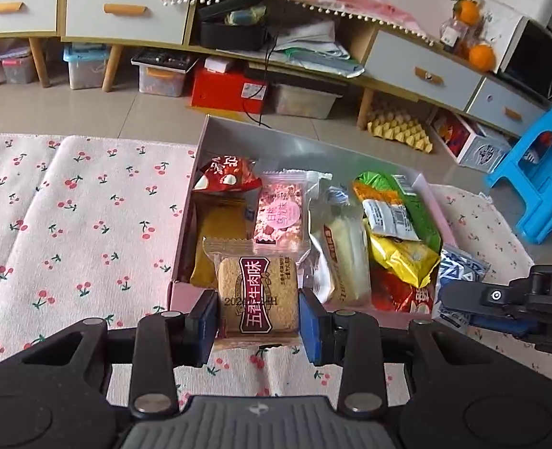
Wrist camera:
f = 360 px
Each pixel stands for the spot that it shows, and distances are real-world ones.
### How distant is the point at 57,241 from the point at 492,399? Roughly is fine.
Roughly 28 centimeters.

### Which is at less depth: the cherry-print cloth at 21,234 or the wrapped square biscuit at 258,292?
the wrapped square biscuit

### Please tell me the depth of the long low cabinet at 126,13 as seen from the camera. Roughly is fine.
That's 79 centimeters.

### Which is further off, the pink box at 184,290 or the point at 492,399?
The pink box at 184,290 is the more distant one.

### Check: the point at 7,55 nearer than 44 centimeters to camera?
no

